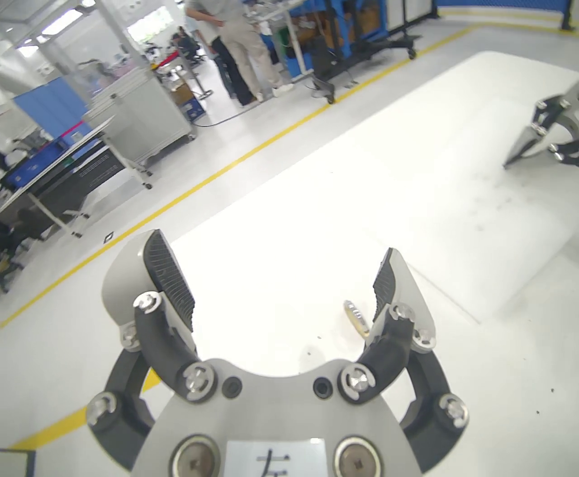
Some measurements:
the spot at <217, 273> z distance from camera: 0.40 m.
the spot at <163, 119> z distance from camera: 2.65 m.
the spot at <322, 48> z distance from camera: 1.95 m.
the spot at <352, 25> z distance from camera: 2.30 m.
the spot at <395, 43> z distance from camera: 2.03 m.
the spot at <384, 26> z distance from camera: 2.39 m.
